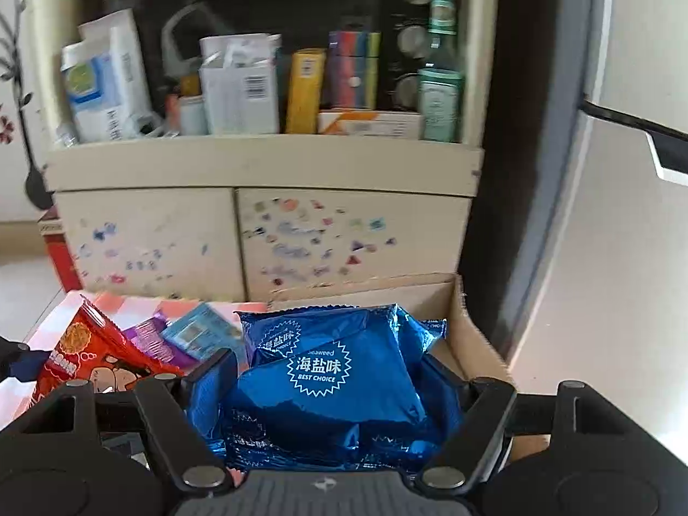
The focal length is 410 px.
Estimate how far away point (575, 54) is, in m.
0.30
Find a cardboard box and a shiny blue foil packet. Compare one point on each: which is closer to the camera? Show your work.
Cardboard box: at (386, 124), depth ≈ 42.4 cm
Shiny blue foil packet: at (325, 397), depth ≈ 11.0 cm
Comparison: 11.0 < 42.4
Answer: shiny blue foil packet
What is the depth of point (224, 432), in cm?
10.9
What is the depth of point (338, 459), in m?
0.11
